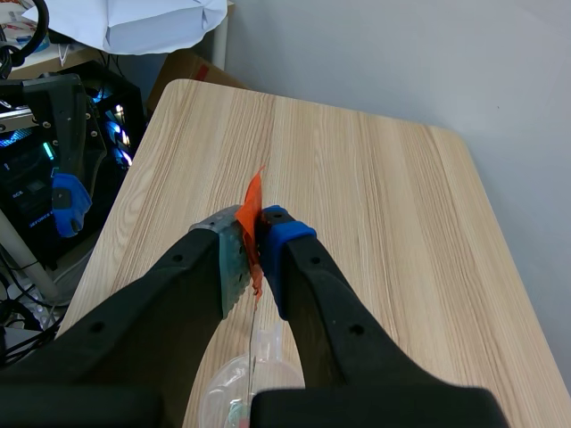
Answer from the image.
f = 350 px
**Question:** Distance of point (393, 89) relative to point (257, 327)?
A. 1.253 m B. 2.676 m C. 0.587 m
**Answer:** C. 0.587 m

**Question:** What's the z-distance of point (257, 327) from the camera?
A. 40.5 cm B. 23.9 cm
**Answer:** A. 40.5 cm

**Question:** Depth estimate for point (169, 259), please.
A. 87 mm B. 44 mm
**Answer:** A. 87 mm

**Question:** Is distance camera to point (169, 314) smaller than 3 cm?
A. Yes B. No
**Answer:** B. No

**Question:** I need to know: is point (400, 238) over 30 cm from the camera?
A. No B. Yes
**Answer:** B. Yes

